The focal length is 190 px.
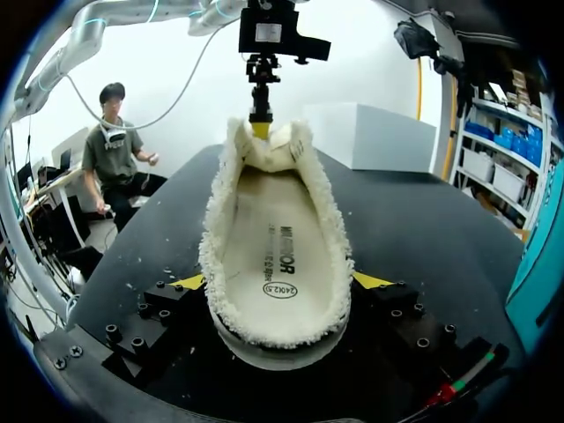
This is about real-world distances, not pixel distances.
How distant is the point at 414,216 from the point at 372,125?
224 mm

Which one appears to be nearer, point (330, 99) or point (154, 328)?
point (154, 328)

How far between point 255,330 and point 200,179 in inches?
12.01

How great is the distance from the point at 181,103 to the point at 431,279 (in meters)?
1.713

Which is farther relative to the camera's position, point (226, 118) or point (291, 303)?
point (226, 118)

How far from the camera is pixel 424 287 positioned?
10.8cm

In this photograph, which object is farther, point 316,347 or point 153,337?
point 316,347

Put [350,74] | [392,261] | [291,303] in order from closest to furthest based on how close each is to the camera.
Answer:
1. [291,303]
2. [392,261]
3. [350,74]

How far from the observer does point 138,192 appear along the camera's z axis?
1.052 m

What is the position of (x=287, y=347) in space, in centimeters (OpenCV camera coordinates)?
(0.2, 5.3, 5.7)

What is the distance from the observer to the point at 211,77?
1131mm

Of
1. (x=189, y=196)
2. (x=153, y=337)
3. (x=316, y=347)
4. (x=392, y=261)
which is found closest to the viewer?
(x=153, y=337)

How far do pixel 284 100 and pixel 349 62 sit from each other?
0.723 meters

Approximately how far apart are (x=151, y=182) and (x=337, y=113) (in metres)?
1.276

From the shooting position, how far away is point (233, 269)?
10.3 centimetres

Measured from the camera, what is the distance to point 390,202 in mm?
241

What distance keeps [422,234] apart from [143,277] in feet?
0.931

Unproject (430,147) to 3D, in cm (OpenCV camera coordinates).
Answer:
(41.3, -17.1, 37.9)

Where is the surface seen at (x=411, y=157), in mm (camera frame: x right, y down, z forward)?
(333, -133, 384)

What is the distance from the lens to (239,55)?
108.0cm

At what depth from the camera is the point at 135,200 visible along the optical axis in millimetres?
1019

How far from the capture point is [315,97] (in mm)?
1341

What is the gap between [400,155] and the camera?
376mm
